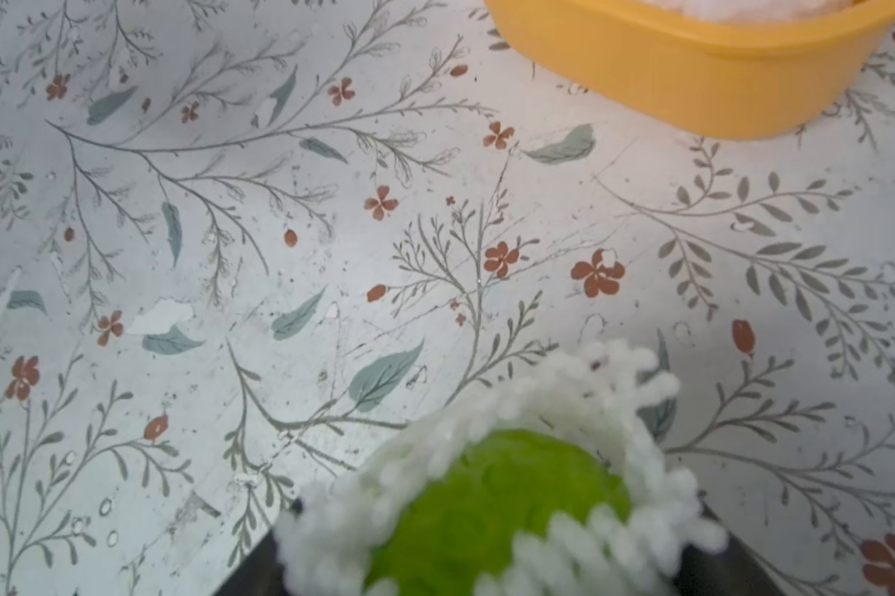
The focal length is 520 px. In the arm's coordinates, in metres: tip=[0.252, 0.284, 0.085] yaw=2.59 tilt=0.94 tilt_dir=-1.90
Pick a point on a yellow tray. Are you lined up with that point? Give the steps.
Yellow tray: at (731, 81)
Where the gripper would land if lowered vertically: (569, 518)
Gap right in the picture ~ 0.058 m
Gap up in the picture ~ 0.102 m
Picture right, in the arm's axes = (cos(yaw), sin(yaw)) = (cos(2.59), sin(2.59)) = (-0.852, 0.524)
Picture up, in the arm's axes = (-sin(yaw), cos(yaw)) = (-0.524, -0.852)
Move = gap right * picture right + gap up * picture up = 0.058 * (-0.852, 0.524) + 0.102 * (-0.524, -0.852) = (-0.103, -0.057) m
Goal = tip + move = (0.252, 0.284) + (-0.103, -0.057) = (0.149, 0.227) m
Length of the move = sqrt((-0.103)**2 + (-0.057)**2) = 0.118 m
Lined up (within 0.02 m)? 0.118 >= 0.02, so no
